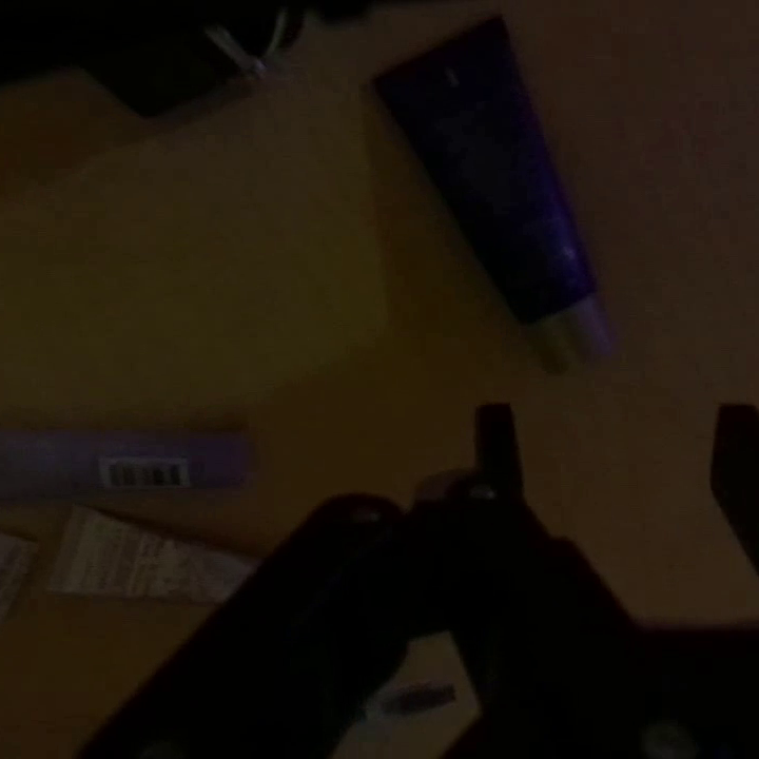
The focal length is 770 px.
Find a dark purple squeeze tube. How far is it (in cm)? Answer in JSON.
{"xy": [455, 96], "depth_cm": 24.9}
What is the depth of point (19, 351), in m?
0.26
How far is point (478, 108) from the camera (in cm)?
24.9
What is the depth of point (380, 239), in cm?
27.0
